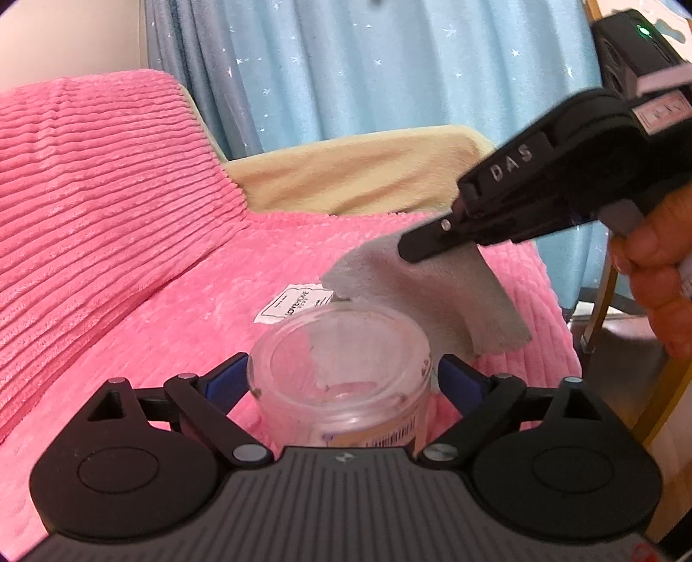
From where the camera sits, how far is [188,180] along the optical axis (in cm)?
60.4

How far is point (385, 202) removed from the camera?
25.16 inches

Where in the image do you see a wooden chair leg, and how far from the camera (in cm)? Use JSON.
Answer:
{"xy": [599, 303], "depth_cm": 64.2}

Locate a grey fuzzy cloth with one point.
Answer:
(432, 294)

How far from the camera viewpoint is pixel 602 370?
67.1 cm

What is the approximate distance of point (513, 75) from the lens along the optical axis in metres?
0.555

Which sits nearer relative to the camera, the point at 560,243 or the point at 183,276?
the point at 183,276

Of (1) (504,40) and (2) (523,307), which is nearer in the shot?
(2) (523,307)

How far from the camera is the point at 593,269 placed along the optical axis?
2.298 feet

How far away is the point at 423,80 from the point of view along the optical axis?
0.629 meters

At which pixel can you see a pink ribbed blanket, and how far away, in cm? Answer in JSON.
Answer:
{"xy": [129, 242], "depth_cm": 44.3}

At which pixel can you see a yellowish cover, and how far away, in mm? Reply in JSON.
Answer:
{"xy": [354, 173], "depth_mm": 643}

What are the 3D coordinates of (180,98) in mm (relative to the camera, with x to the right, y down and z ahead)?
(-408, -449, 628)

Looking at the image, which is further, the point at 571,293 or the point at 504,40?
the point at 571,293

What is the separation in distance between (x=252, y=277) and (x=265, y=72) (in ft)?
2.192

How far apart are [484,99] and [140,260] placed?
0.763m

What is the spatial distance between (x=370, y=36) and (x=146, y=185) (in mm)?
605

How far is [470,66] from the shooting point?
0.572 m

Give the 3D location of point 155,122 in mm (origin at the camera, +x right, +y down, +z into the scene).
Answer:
(-403, -335, 539)

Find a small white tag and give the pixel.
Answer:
(292,303)

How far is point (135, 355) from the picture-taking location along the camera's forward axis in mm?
335

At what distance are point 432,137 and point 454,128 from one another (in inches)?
1.80

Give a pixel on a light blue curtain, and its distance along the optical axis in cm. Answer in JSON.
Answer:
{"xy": [389, 64], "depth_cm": 64.0}
